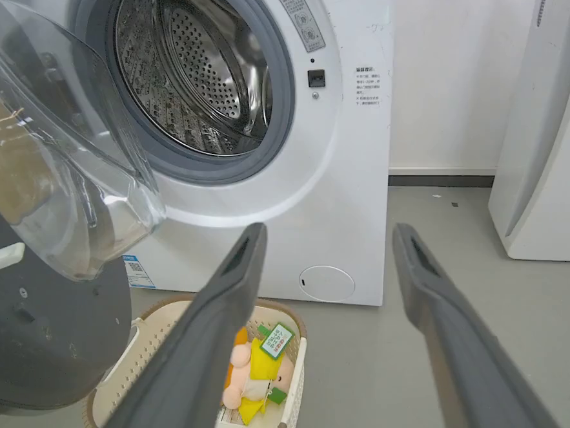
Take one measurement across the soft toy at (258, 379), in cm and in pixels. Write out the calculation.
True span ≈ 10.9 cm
Endpoints: (248, 423), (264, 353)
Span in the image = sqrt((264 - 248)^2 + (423 - 353)^2) = 72 px
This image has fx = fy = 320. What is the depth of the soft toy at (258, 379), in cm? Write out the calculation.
Distance = focal length * true span / span in the image = 320 * 10.9 / 72 = 48.4 cm
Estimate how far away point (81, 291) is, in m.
0.236
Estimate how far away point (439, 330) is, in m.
0.074
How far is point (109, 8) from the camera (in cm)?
44.3
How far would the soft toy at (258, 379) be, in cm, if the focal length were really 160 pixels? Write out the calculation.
Distance = focal length * true span / span in the image = 160 * 10.9 / 72 = 24.2 cm
